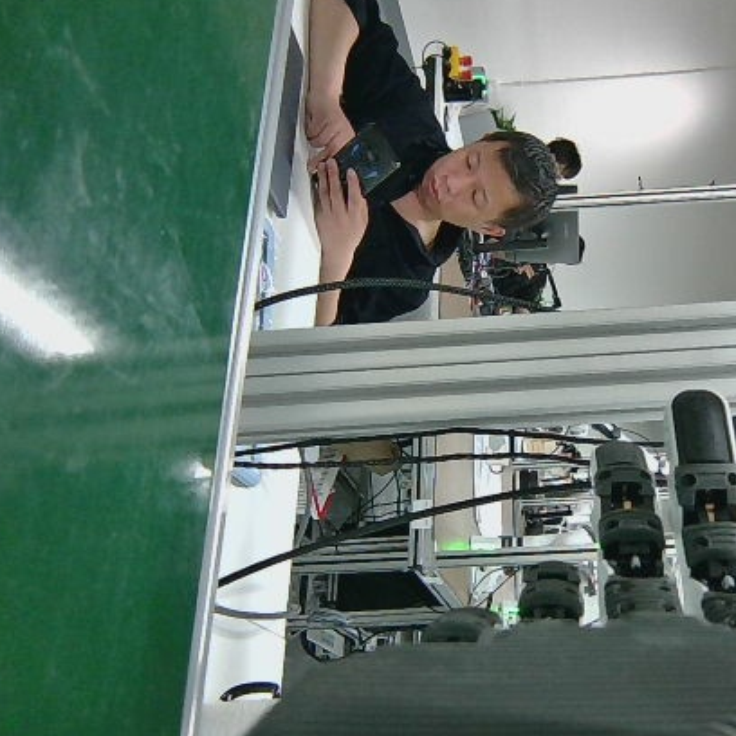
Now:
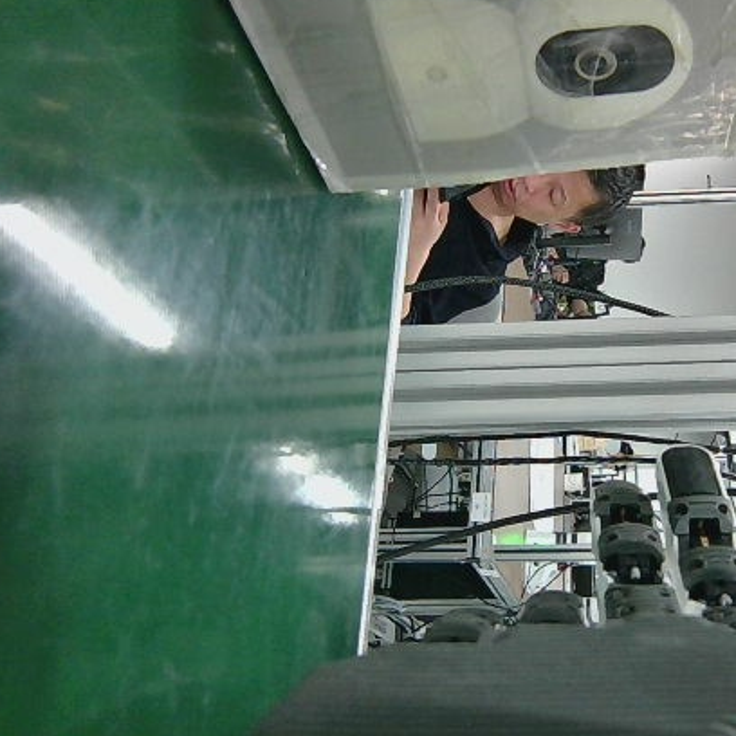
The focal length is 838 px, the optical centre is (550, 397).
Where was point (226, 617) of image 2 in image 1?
out of view
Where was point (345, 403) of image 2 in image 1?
[169, 407]
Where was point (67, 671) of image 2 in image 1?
out of view
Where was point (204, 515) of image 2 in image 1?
out of view
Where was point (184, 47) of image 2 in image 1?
out of view
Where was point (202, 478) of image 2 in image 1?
out of view
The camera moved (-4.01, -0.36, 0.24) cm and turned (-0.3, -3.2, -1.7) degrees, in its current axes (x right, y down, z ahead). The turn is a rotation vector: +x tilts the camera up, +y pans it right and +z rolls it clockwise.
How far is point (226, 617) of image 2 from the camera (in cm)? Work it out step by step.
Same point in image 1: out of view, so can't triangulate
Depth by eye ≈ 18.4 cm
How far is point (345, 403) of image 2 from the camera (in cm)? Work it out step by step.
Same point in image 1: (169, 407)
Lens distortion: small
With the camera's turn undone = (169, 407) rotated by (0.3, 3.2, 1.7) degrees = (224, 392)
Disparity in x = 224 - 345 = -121 px
Pixels from centre = 224 - 550 = -326 px
Depth = (focal length · move right - pixels from centre · move ahead) / disparity = (838 · (-4.01) - (-326) · 0.24) / (-121) = (-3360.38 - (-78.24)) / (-121) = -3282.14 / (-121) = 27.1 cm
